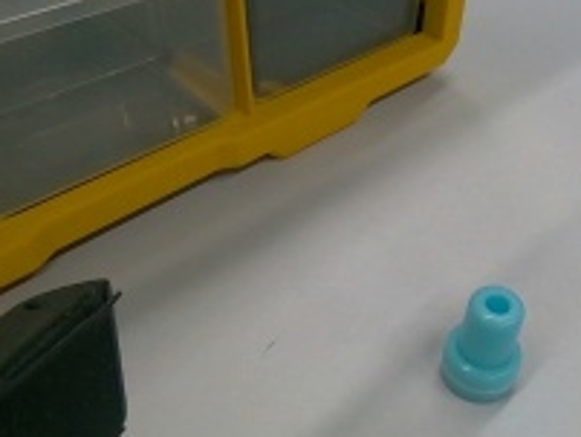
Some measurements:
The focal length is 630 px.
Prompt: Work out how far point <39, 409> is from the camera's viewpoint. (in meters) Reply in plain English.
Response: I'd say 0.072 metres.

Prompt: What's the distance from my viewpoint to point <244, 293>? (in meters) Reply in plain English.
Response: Depth: 0.241 metres.

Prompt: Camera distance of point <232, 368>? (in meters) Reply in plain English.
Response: Maybe 0.217 metres.

